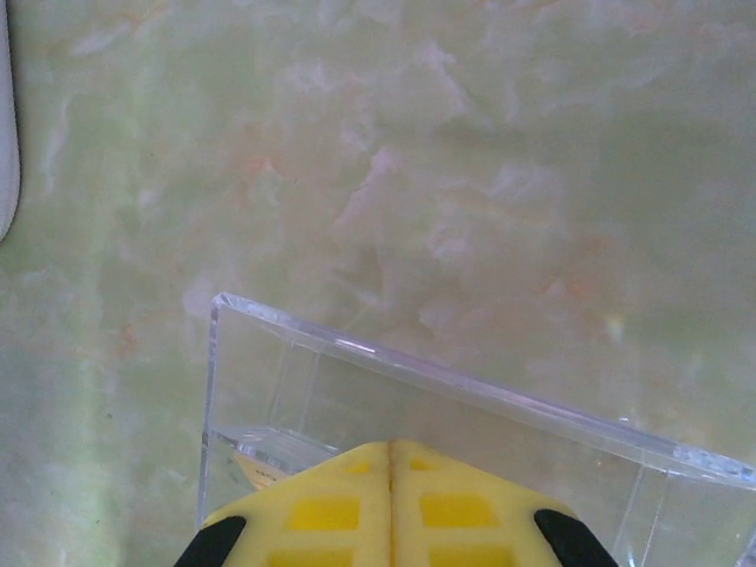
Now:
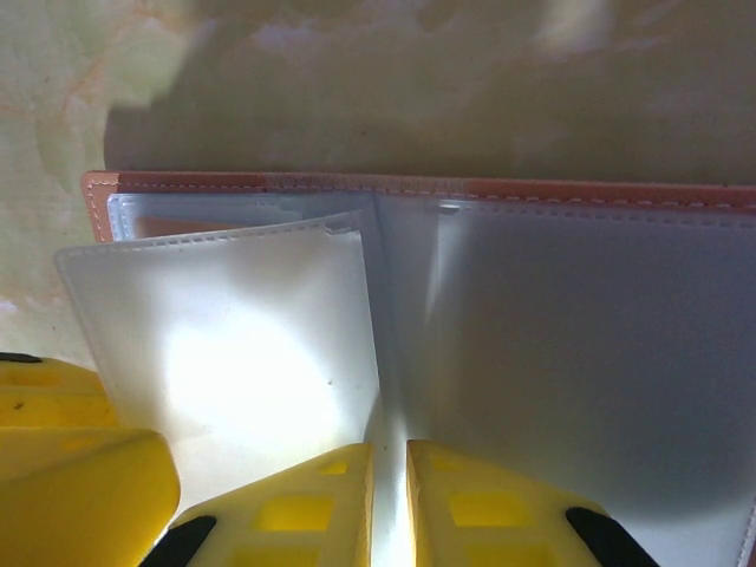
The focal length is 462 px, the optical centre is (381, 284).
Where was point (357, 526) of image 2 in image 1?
on the gripper
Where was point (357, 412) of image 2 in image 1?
out of view
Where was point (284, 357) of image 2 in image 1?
out of view
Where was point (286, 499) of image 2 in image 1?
moved
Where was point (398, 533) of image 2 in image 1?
out of view
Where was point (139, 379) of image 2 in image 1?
out of view
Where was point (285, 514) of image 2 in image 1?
moved
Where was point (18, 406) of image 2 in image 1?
out of view
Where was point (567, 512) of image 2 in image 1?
on the gripper
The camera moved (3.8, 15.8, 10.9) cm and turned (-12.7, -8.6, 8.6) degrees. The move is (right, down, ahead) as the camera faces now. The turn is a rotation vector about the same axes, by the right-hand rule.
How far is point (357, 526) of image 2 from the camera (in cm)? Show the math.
Match in image 1: it moves with the camera, so can't triangulate
Estimated depth ≈ 6.2 cm
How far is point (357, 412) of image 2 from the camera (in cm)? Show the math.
Match in image 1: out of view, so can't triangulate
Estimated depth ≈ 9.2 cm
